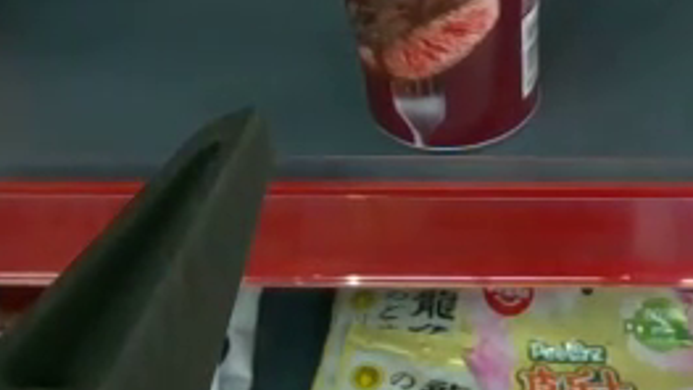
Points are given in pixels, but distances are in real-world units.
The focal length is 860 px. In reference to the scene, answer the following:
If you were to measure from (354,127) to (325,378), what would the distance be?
0.435 metres

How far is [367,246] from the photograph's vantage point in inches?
12.60

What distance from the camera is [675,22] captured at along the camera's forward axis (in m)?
0.349

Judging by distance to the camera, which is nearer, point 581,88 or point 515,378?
point 581,88

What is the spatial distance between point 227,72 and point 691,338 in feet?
1.055

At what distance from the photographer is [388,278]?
32.3 centimetres

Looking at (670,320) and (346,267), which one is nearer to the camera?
(346,267)

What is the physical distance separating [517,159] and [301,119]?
8.8 centimetres

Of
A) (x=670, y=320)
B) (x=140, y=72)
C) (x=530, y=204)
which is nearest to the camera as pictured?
(x=530, y=204)

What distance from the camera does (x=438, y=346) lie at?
718mm

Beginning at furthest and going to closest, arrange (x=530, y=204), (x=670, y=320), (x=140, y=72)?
1. (x=670, y=320)
2. (x=140, y=72)
3. (x=530, y=204)

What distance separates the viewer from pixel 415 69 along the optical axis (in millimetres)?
288

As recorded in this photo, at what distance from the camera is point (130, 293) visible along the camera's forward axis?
0.095m

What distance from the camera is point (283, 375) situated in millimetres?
762

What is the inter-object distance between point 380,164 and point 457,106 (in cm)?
3.7

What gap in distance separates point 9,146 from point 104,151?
0.039m

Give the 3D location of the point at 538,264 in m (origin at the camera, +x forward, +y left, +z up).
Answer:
(0.309, -0.069, -0.025)

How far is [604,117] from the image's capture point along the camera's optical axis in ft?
1.020

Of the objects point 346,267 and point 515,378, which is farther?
point 515,378

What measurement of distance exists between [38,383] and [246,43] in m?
0.317

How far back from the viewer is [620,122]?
30.8 cm

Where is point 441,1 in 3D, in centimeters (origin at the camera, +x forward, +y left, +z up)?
(26.8, -2.9, 6.0)

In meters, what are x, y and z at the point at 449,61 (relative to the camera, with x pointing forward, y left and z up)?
(0.283, -0.033, 0.043)
